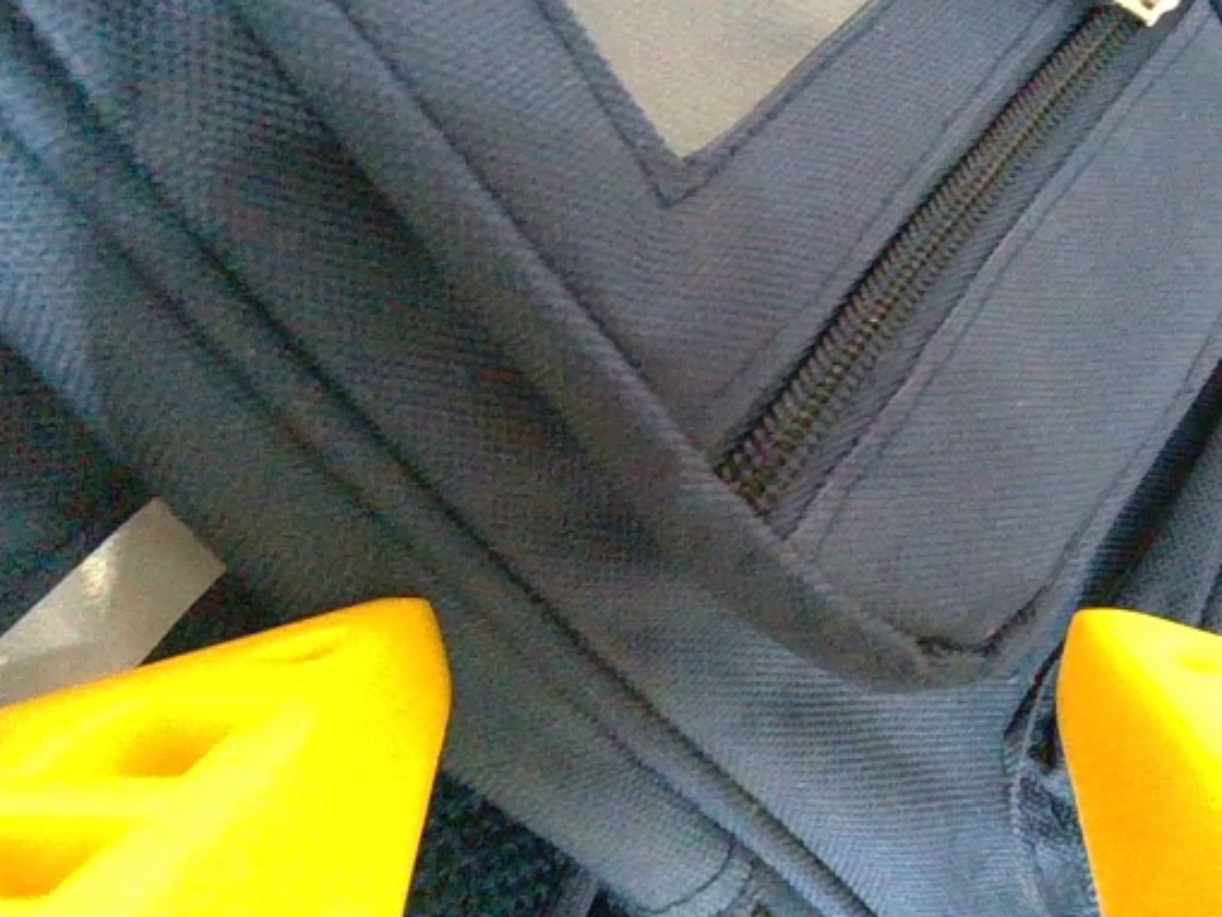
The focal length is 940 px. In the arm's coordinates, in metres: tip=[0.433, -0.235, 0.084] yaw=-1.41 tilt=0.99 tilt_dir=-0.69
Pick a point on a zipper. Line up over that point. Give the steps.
Zipper: pixel (759, 464)
Spot straight below the gripper: (675, 638)
Gap right in the image: about 0.007 m
Gap up in the image: about 0.019 m
Image right, in the arm's axes = (cos(yaw), sin(yaw)) = (cos(-1.41), sin(-1.41)) = (0.160, -0.987)
Image up, in the arm's axes = (-sin(yaw), cos(yaw)) = (0.987, 0.160)
Move = gap right * image right + gap up * image up = 0.007 * (0.160, -0.987) + 0.019 * (0.987, 0.160) = (0.020, -0.004) m
Target = tip + move = (0.433, -0.235) + (0.020, -0.004) = (0.453, -0.239) m
Distance to move = sqrt(0.020^2 + (-0.004)^2) = 0.02040 m
Lined up before the move (within 0.02 m)? 0.02040 >= 0.02, so no
